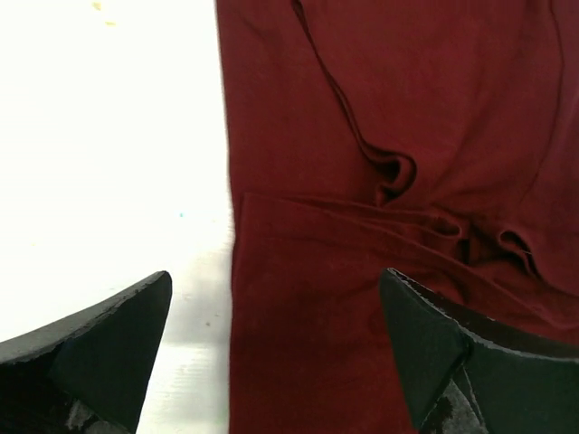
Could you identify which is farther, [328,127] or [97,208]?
[328,127]

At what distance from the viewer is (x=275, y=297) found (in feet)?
0.641

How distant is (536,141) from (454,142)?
68mm

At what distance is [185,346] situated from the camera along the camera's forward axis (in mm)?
190

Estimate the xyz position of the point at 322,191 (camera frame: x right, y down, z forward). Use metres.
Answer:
(0.016, -0.017, 0.204)

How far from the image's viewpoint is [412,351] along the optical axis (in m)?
0.109

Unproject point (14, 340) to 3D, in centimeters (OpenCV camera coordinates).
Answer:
(-6.6, 2.8, 8.2)

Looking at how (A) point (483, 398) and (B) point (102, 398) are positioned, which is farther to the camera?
(B) point (102, 398)

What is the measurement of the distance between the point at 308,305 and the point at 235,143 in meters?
0.101

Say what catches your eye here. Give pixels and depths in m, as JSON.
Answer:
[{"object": "shirt", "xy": [398, 109], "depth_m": 0.216}]

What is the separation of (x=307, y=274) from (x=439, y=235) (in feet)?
0.262

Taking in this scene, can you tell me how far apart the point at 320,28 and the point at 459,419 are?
216mm

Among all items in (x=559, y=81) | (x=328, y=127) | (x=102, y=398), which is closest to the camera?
(x=102, y=398)

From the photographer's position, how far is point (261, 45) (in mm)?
213

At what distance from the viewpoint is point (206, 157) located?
0.672ft

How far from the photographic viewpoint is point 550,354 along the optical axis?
0.064 meters

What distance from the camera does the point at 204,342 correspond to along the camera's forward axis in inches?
7.56

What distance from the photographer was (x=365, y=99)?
0.215 metres
